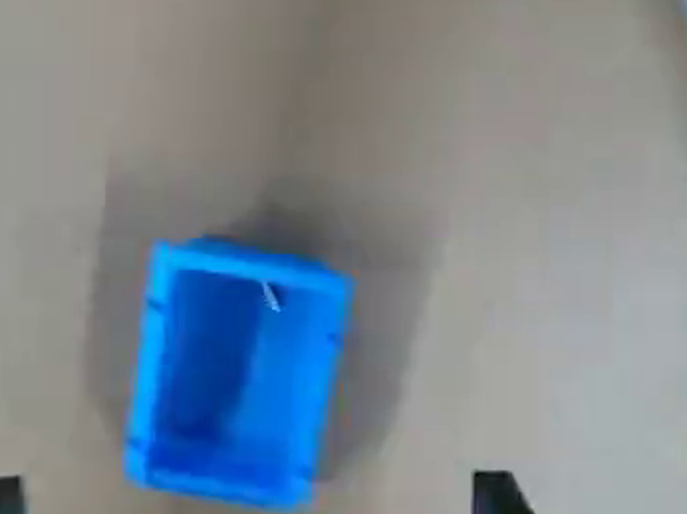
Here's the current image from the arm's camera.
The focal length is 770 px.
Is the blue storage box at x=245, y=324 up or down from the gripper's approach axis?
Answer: down
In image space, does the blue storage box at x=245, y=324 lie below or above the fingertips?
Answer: above
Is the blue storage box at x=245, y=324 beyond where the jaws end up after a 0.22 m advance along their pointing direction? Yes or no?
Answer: yes
